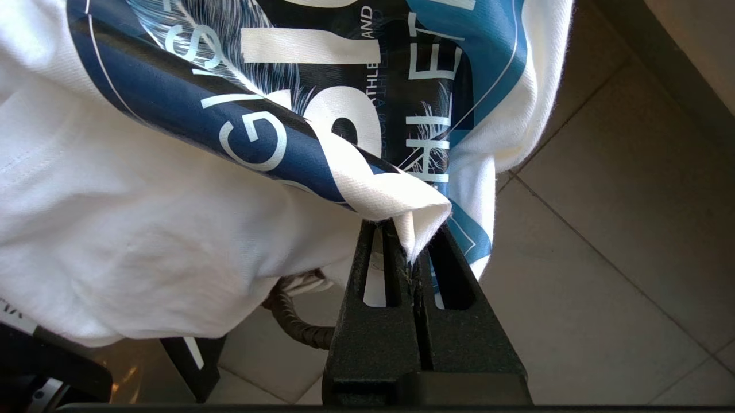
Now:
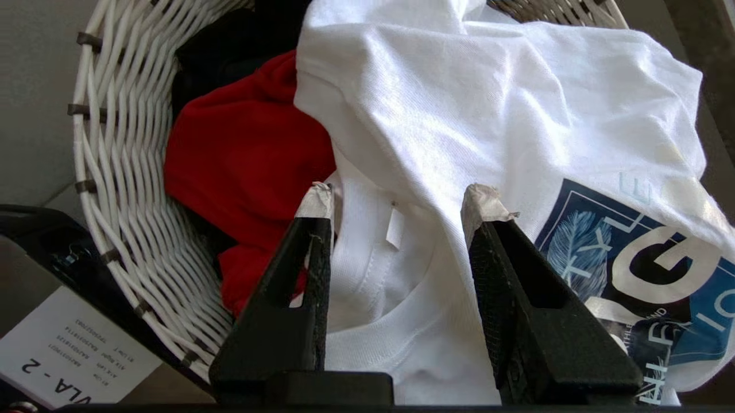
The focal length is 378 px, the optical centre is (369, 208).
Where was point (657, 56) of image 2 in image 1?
out of view
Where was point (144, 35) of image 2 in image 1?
out of view
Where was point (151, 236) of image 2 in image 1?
out of view
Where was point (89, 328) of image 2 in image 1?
out of view
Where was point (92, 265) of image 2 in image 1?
out of view
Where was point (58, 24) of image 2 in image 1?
out of view
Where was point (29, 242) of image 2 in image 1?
out of view
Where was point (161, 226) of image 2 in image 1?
out of view
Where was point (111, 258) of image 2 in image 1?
out of view
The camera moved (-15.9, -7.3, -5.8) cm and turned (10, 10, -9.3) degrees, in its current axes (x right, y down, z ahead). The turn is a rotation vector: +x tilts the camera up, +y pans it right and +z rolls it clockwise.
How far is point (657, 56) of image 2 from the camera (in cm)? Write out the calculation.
Match in image 1: out of view, so can't triangulate
Depth by eye ≈ 20.3 cm
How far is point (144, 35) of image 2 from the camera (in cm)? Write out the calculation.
Match in image 1: out of view, so can't triangulate
Depth by eye ≈ 24.3 cm
